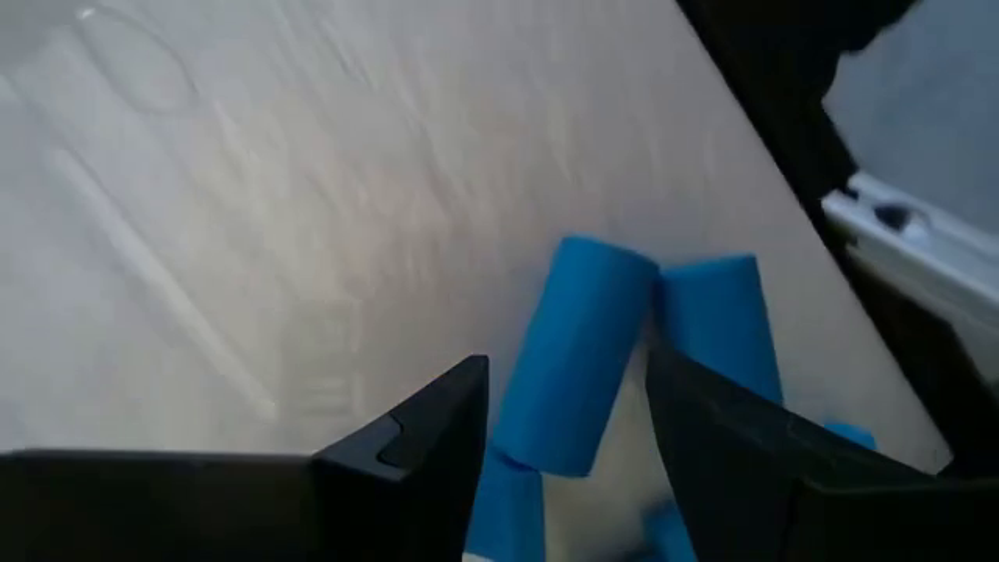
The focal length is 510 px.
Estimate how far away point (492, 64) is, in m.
0.149
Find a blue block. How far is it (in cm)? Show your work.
Pixel: (590, 311)
Edges: (535, 467), (614, 247)
Apparent span = sqrt((614 - 535)^2 + (467 - 247)^2) = 234 px
Physical span: about 6.0 cm
Depth = focal length * physical span / apparent span = 510 * 6.0 / 234 = 13.1 cm
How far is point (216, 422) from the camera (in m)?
0.142
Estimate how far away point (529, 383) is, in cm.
13.3
